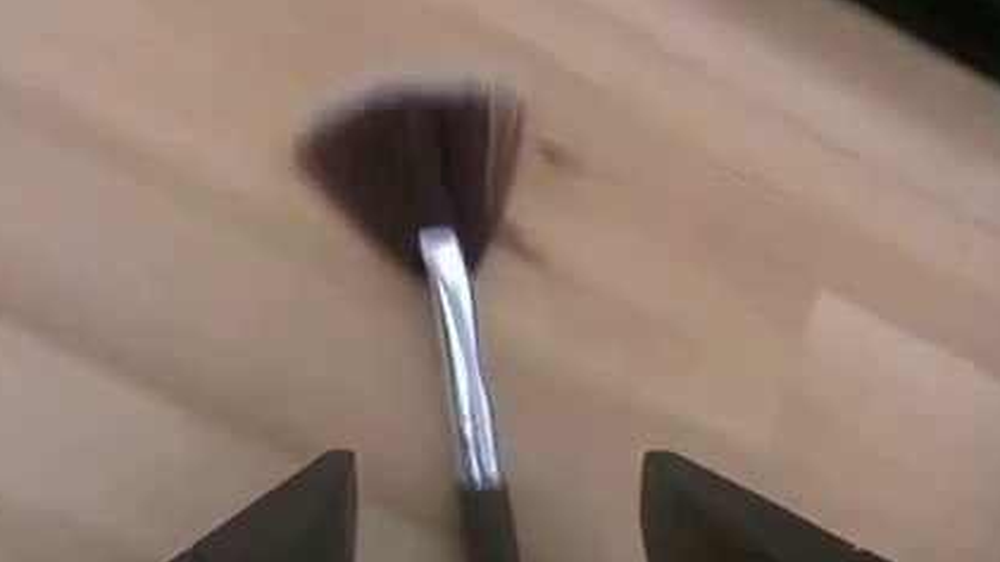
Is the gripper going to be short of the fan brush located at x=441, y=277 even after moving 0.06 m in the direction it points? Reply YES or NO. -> NO
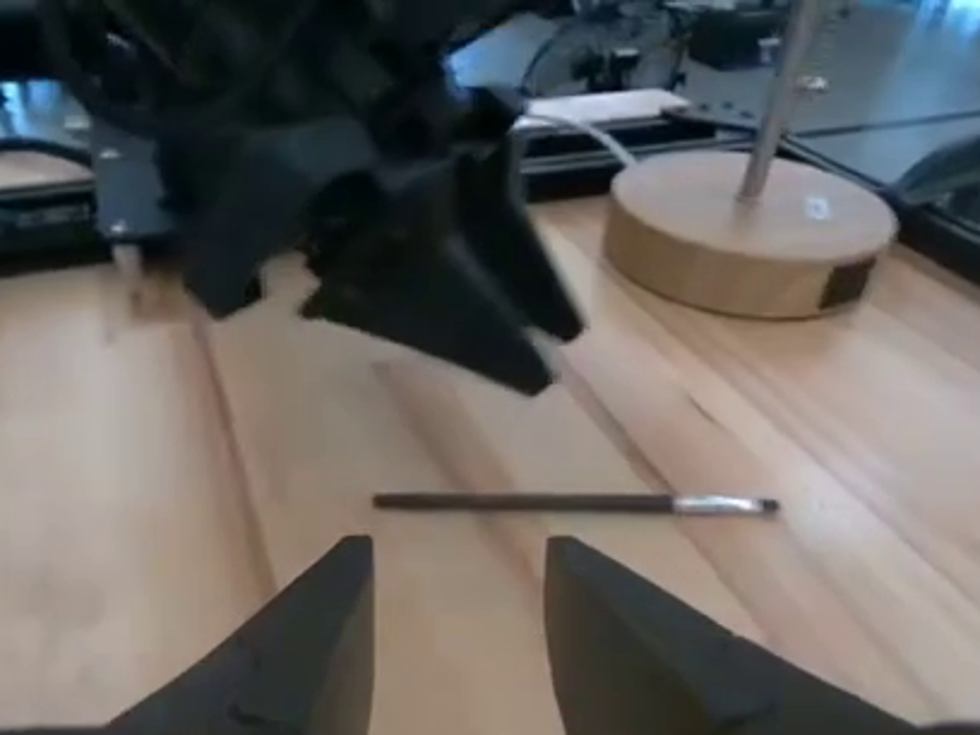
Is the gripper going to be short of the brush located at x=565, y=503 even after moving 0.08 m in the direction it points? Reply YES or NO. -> YES
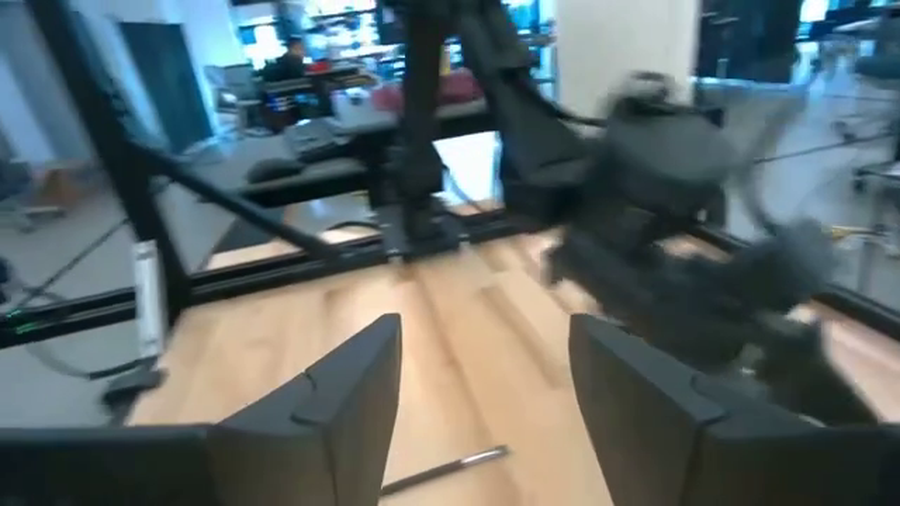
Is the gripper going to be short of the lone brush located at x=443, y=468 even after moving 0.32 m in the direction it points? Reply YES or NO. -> NO
